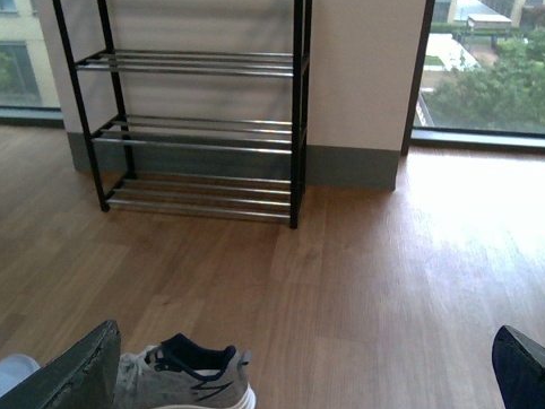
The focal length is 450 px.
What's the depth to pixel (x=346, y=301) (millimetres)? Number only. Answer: 860
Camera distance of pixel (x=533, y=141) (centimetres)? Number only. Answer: 157
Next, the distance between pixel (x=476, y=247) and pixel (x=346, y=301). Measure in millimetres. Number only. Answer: 381
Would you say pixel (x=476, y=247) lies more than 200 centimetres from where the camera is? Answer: no
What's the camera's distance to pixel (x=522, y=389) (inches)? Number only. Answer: 3
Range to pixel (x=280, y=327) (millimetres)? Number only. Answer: 799
